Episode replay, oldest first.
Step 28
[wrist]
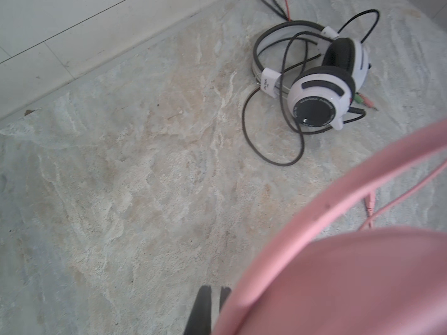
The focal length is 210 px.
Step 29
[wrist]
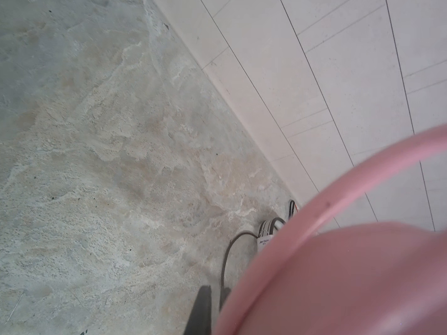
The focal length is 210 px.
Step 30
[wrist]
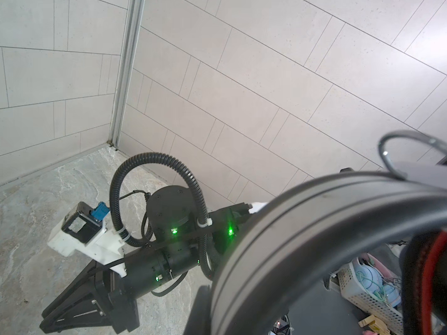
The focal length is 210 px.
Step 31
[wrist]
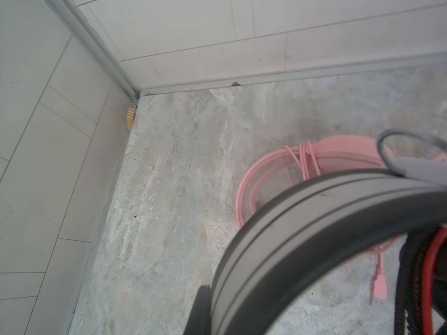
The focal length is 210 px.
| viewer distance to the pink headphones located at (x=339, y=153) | 27.9 cm. |
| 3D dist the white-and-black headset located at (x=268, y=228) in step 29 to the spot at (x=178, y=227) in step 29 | 24.4 cm. |
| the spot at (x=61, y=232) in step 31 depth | 39.8 cm. |
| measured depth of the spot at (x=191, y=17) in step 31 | 40.4 cm. |
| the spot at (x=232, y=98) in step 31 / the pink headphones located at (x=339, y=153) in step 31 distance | 26.7 cm. |
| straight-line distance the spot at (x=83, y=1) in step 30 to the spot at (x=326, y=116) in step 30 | 73.1 cm. |
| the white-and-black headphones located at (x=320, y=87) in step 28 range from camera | 34.1 cm. |
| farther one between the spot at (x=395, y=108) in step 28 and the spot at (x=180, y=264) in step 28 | The spot at (x=395, y=108) in step 28. |
